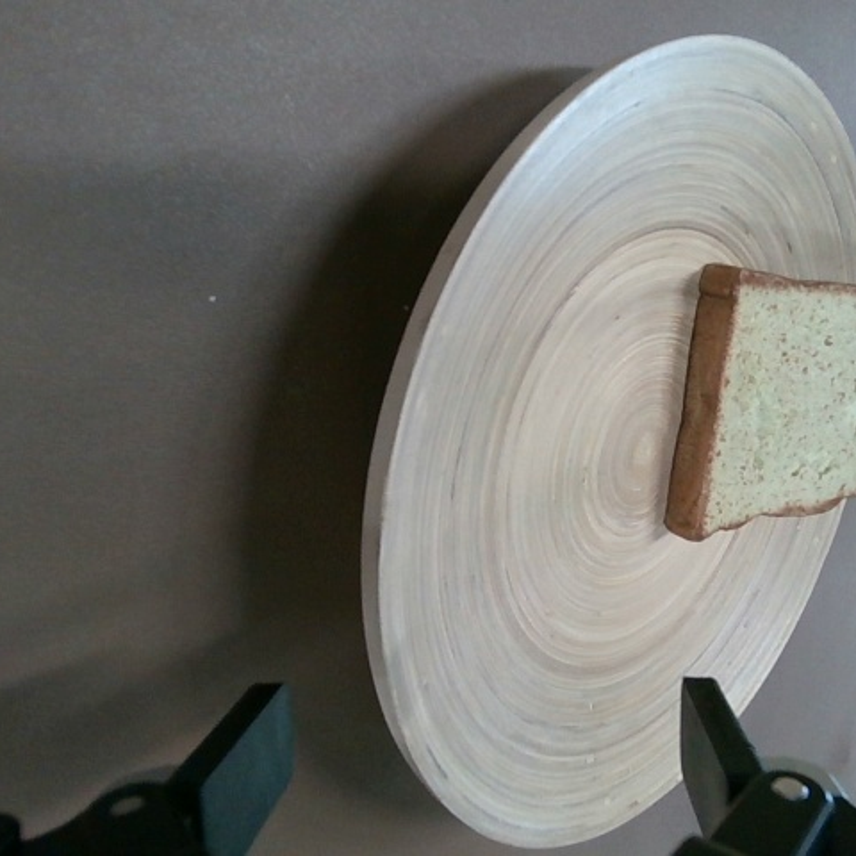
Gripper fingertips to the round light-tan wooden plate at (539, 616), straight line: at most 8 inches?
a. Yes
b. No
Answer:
a.
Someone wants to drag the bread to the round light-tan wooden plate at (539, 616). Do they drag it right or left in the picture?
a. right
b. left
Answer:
b.
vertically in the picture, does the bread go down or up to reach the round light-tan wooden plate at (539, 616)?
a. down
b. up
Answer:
a.
